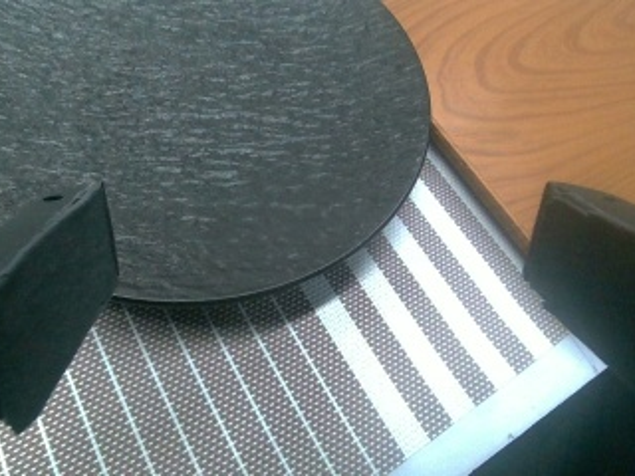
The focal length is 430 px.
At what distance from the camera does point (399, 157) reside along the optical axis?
178mm

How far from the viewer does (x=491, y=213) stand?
198mm

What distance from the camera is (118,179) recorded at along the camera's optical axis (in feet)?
0.527

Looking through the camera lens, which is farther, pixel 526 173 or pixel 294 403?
pixel 526 173

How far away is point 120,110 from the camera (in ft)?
0.577

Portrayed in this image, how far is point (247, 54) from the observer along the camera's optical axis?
20.0cm

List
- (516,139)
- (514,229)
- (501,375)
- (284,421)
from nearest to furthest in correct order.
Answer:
(284,421) → (501,375) → (514,229) → (516,139)

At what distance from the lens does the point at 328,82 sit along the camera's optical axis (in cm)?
19.8

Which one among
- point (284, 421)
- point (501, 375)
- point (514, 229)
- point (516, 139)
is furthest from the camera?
point (516, 139)

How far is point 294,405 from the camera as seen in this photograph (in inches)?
5.80

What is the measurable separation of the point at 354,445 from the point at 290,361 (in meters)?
0.035

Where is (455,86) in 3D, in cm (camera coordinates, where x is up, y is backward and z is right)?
(7.9, -22.6, 7.1)

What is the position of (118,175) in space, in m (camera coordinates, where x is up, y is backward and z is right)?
(0.024, -0.161, -0.077)

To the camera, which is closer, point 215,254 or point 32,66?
point 215,254

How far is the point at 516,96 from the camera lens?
231mm

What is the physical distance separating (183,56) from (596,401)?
226 millimetres

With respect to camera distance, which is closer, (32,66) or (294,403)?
(294,403)

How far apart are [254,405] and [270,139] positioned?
0.105 m

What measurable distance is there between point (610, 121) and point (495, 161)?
0.259 ft

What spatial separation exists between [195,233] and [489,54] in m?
0.192

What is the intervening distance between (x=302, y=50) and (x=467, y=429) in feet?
0.578

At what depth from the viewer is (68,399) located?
0.440 feet

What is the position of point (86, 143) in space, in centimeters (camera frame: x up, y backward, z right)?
(3.7, -16.4, -9.2)
